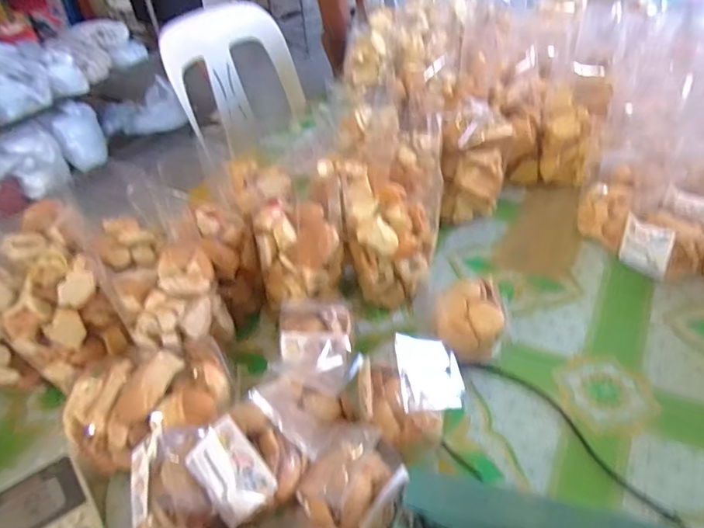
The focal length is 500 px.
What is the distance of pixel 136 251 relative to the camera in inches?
23.15

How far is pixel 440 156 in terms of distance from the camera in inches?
29.02

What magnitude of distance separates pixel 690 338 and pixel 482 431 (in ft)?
0.953

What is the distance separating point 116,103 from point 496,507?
2127 millimetres

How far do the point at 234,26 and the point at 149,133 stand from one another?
1.254 meters

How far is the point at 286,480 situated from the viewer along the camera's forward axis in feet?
1.375

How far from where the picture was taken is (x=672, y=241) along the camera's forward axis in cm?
61.3

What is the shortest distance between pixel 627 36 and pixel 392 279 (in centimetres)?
66.8

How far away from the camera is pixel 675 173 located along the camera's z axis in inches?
27.88

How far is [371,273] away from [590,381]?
0.281 m

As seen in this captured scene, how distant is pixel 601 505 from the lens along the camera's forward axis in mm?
469

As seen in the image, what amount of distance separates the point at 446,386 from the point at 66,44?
78.85 inches

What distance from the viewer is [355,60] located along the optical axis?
3.391 ft

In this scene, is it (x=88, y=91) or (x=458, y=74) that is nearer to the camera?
(x=458, y=74)

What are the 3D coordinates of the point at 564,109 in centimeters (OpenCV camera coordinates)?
(38.1, -27.7, 88.9)

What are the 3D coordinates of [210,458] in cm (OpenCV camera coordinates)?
(-11.7, 16.1, 41.0)

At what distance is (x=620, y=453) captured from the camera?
19.72 inches

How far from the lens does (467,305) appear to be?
1.831ft

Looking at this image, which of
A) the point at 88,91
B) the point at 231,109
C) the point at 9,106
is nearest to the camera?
the point at 231,109

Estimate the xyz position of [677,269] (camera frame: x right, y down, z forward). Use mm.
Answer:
(423, 8, 645)

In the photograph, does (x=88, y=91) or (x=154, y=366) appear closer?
(x=154, y=366)

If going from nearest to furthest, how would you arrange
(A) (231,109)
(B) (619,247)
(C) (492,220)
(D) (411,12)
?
(B) (619,247) < (C) (492,220) < (D) (411,12) < (A) (231,109)
